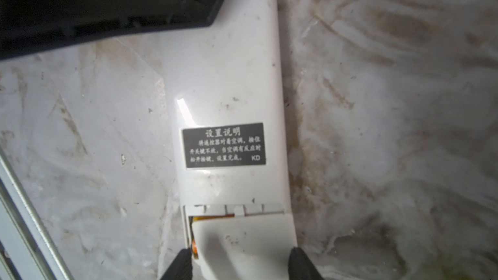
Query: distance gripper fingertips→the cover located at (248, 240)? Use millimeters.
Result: 9 mm
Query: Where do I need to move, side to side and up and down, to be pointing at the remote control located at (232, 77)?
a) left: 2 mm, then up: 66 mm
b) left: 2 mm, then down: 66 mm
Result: a)
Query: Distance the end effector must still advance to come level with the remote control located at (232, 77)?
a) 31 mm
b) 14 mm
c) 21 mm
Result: a)
